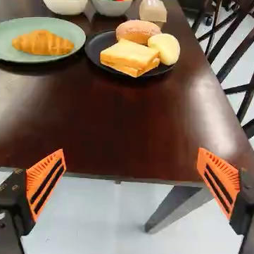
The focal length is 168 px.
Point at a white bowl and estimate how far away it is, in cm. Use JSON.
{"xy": [65, 5], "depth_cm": 56.0}
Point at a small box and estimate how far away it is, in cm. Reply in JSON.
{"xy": [152, 11], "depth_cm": 58.0}
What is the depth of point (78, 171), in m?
0.240
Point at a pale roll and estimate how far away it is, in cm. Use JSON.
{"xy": [165, 48], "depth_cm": 42.6}
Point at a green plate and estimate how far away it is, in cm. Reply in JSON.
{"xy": [0, 52], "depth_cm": 39.2}
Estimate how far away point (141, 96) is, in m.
0.363
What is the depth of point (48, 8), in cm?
62.6
